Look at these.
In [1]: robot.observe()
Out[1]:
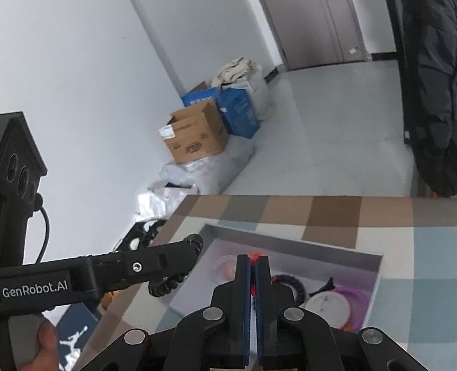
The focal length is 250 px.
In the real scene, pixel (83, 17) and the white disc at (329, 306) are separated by one hundred thirty-three centimetres, point to point.
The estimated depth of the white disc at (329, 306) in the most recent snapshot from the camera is eighteen centimetres.
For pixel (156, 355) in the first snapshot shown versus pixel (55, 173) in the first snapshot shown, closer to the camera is pixel (156, 355) in the first snapshot shown.
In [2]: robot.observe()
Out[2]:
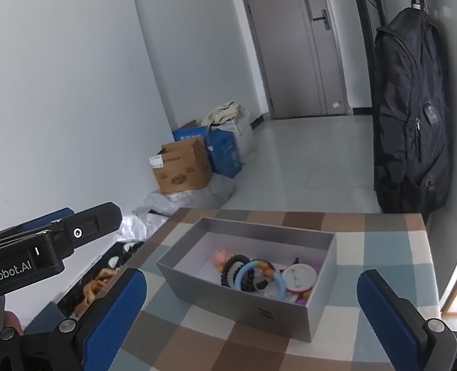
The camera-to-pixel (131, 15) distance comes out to one hundred thirteen centimetres.
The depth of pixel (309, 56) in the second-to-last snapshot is two hundred eighteen centimetres.
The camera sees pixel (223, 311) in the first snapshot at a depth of eight centimetres.
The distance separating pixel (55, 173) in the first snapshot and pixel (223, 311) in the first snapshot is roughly one hundred four centimetres.
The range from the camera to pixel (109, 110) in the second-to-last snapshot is one hundred three centimetres.
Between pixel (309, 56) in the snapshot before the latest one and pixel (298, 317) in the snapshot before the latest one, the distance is two hundred sixty-one centimetres.
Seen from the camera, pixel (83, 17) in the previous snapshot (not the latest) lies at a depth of eighty-three centimetres.
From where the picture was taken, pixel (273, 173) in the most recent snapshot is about one hundred fifty-three centimetres away.
